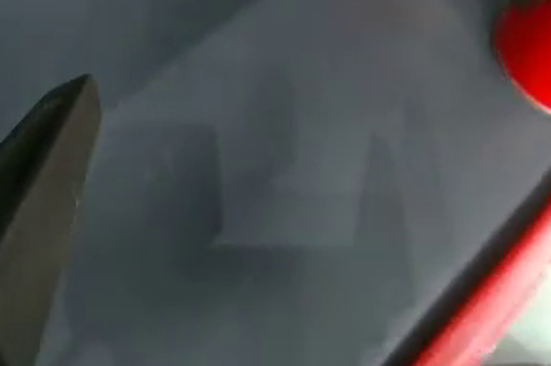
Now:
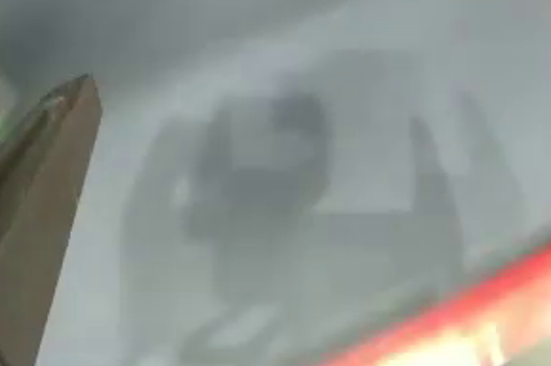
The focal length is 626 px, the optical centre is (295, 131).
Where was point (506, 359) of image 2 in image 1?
out of view
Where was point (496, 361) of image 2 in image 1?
out of view
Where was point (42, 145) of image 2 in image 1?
on the gripper
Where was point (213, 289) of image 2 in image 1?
out of view
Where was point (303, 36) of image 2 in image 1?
out of view
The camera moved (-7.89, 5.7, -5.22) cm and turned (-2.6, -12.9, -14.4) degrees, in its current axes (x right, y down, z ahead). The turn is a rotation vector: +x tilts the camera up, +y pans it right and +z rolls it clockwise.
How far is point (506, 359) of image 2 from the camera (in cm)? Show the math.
Match in image 1: out of view, so can't triangulate
Depth by eye ≈ 23.9 cm
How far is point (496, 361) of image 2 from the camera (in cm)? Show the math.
Match in image 1: out of view, so can't triangulate
Depth by eye ≈ 23.7 cm
